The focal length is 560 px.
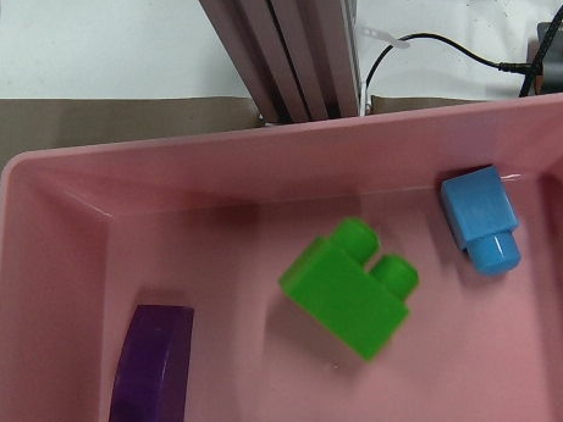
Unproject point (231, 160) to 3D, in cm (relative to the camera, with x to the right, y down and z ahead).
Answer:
(-2.8, -2.8, 31.5)

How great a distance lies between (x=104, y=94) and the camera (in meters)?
0.56

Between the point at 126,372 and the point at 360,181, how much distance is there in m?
0.18

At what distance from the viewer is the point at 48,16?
59.6 centimetres

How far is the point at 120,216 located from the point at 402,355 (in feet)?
0.69

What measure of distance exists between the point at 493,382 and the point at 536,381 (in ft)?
0.08

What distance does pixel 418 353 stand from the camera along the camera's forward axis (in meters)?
0.34

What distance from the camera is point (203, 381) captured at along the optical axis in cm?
35.9

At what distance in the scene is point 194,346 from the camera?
365mm

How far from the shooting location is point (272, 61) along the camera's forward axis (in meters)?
0.29

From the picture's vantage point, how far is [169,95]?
542 mm

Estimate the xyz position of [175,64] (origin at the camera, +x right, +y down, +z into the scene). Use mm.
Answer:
(-103, -143, 550)

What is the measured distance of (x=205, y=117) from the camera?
1.336ft

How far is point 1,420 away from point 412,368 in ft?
0.73

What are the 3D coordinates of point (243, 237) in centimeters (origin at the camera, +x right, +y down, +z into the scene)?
(-2.5, 1.7, 37.7)

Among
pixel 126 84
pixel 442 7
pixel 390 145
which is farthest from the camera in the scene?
pixel 126 84

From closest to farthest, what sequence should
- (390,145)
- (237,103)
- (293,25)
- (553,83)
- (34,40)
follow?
(293,25) < (390,145) < (237,103) < (553,83) < (34,40)

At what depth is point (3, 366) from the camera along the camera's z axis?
0.29 m

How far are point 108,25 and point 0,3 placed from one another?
137 millimetres

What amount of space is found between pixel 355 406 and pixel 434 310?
7.4cm

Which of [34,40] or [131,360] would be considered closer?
[131,360]

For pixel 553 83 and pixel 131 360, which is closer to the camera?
pixel 131 360

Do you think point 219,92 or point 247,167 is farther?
point 219,92
